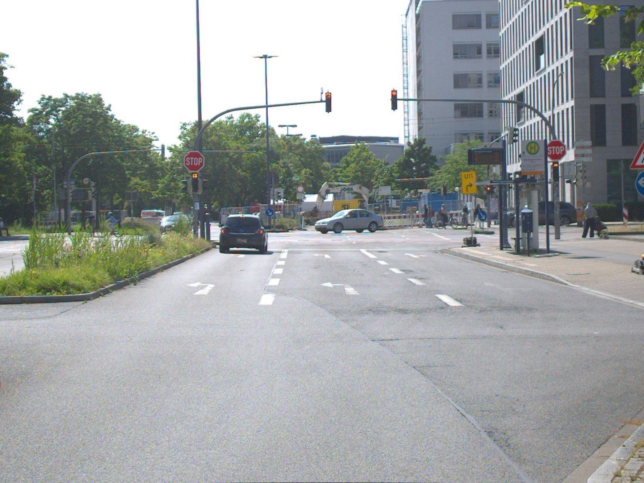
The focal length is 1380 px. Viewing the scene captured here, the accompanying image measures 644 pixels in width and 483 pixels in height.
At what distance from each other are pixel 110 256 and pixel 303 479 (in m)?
17.6

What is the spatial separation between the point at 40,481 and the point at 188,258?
106ft

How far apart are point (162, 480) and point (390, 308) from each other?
46.3 ft

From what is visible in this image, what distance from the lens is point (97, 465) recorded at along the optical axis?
824cm

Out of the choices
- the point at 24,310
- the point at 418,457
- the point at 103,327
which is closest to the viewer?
the point at 418,457

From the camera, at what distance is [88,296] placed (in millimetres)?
22779

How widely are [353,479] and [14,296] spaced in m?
16.0

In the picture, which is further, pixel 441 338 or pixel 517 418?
pixel 441 338

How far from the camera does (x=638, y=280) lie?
28557mm

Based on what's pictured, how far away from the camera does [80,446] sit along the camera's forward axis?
29.1 feet

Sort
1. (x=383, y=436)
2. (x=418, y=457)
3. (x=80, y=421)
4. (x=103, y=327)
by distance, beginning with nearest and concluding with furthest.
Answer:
1. (x=418, y=457)
2. (x=383, y=436)
3. (x=80, y=421)
4. (x=103, y=327)

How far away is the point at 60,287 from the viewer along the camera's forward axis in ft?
76.1

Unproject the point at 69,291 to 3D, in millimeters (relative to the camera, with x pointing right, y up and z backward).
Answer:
(-4209, -825, -23023)

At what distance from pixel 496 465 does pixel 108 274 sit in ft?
57.0

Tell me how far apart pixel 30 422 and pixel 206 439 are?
1.52 metres

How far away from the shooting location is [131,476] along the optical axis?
7871mm

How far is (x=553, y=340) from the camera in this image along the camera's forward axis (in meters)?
16.5

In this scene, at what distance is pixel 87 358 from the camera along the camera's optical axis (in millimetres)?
14252

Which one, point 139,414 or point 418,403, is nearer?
point 139,414

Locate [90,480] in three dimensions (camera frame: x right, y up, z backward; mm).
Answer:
(-1306, -1341, -7786)

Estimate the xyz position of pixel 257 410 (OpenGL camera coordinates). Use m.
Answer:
(-0.49, -1.28, -10.50)

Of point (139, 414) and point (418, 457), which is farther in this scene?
point (139, 414)

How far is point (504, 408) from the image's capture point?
1082 cm
